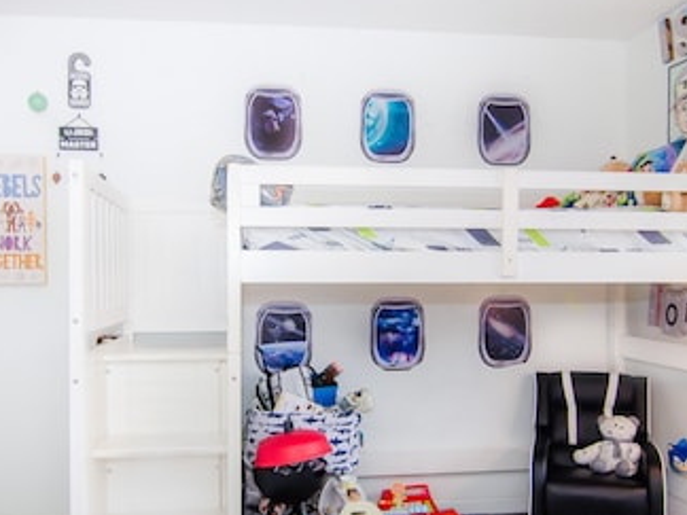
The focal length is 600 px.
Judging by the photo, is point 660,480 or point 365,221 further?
point 660,480

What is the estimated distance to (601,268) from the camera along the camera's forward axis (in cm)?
222

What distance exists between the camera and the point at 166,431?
7.72ft

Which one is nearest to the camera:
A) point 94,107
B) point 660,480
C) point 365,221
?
point 365,221

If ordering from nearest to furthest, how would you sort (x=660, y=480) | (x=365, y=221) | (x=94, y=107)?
(x=365, y=221), (x=660, y=480), (x=94, y=107)

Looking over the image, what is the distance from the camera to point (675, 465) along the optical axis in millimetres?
2730

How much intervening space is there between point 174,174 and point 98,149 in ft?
1.27

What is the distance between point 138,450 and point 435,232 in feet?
4.36

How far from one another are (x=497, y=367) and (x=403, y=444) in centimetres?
65

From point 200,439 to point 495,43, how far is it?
8.30 feet

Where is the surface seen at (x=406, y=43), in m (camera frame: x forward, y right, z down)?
(3.25, 0.33, -1.13)

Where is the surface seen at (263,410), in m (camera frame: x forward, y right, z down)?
(2.65, -0.36, 0.68)

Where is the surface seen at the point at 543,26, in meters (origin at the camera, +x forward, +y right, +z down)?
(3.23, 1.04, -1.20)

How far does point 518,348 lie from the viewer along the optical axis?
328 centimetres

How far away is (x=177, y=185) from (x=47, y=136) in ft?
2.17

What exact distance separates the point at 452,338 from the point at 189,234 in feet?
4.85

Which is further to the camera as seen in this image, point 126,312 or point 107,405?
point 126,312

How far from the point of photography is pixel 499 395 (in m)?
3.26

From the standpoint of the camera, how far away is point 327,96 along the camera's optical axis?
10.4 feet

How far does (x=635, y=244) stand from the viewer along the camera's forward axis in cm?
226

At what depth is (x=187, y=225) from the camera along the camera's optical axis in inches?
118

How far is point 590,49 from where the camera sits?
3.42 metres

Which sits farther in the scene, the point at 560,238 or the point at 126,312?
the point at 126,312
